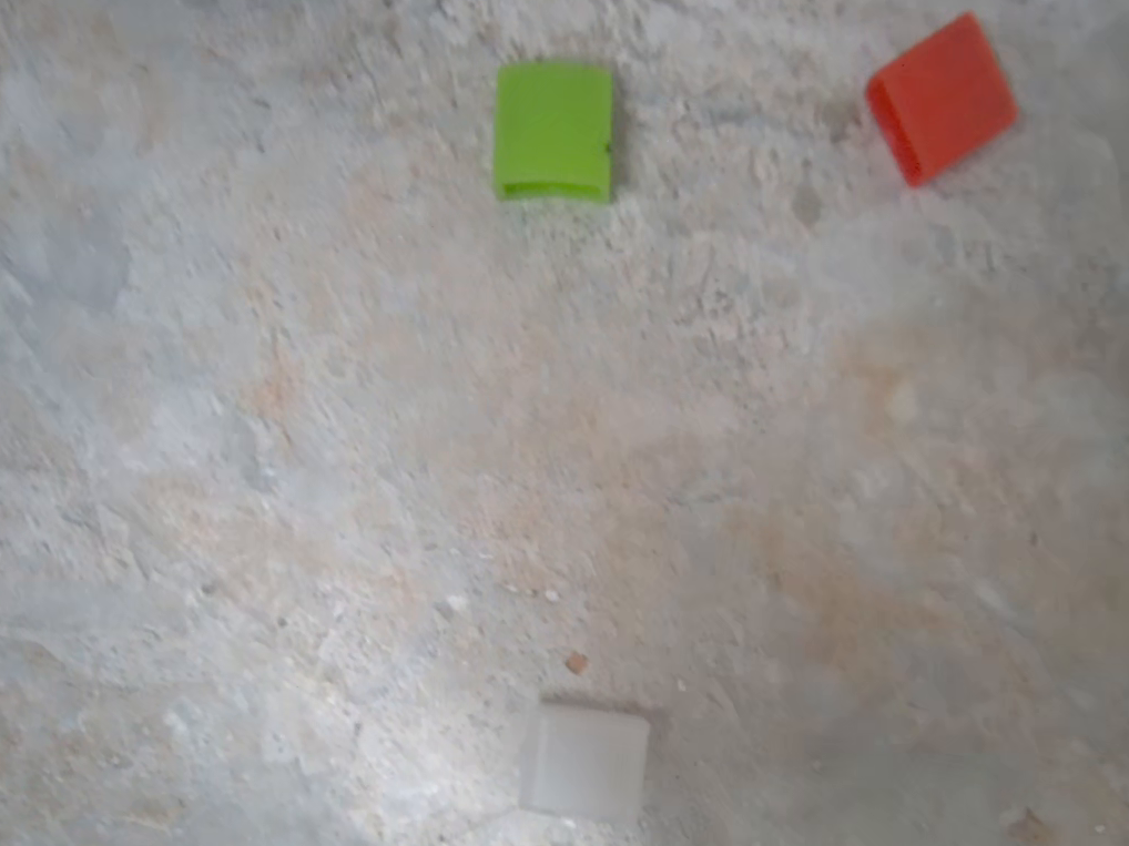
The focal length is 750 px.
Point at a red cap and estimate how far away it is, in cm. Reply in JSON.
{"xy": [936, 95], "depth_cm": 11.5}
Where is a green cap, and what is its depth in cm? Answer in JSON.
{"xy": [551, 95], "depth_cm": 11.6}
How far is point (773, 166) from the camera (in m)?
0.124
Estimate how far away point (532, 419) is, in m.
0.130
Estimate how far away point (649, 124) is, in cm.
12.4
